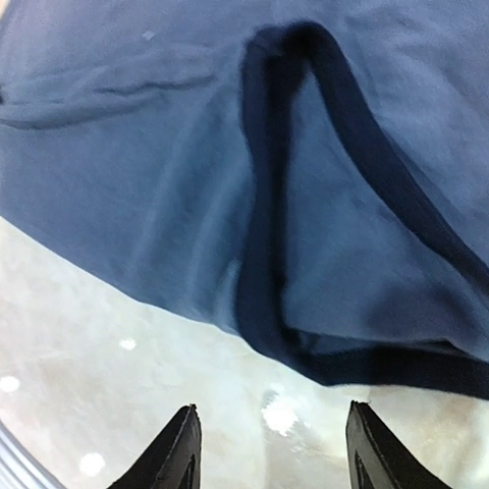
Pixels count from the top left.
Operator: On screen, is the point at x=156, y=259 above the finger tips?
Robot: Yes.
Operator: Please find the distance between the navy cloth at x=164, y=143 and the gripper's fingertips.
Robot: It measures 5.6 inches.
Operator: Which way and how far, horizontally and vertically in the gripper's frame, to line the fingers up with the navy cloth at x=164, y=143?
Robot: Move 2.2 inches left and 2.5 inches up.
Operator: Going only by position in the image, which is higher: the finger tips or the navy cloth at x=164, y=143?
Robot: In the image, the navy cloth at x=164, y=143 appears higher than the finger tips.
